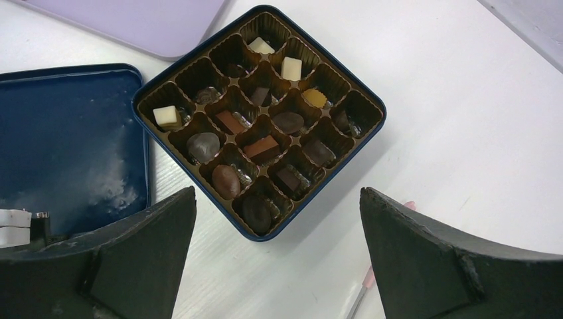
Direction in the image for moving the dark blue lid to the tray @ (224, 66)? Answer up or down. up
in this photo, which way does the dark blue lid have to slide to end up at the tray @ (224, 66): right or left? right
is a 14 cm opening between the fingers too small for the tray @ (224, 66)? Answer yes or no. yes
